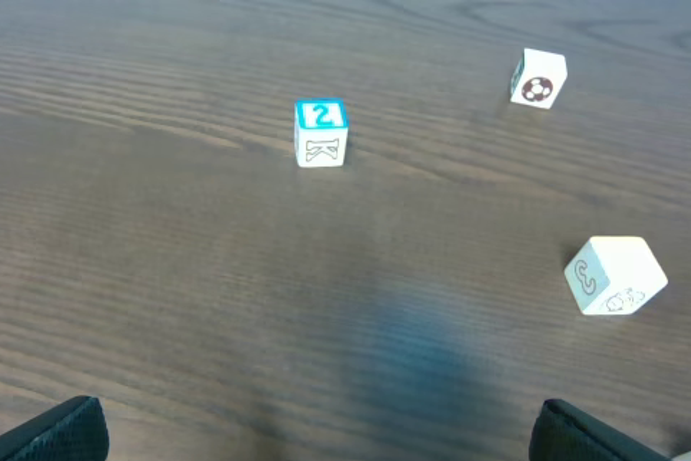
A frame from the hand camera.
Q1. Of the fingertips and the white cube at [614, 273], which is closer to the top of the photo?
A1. the white cube at [614, 273]

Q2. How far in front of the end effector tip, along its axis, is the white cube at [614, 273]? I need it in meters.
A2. 0.130 m

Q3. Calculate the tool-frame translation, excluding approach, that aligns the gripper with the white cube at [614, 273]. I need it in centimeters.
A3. right: 14.7 cm / down: 3.4 cm

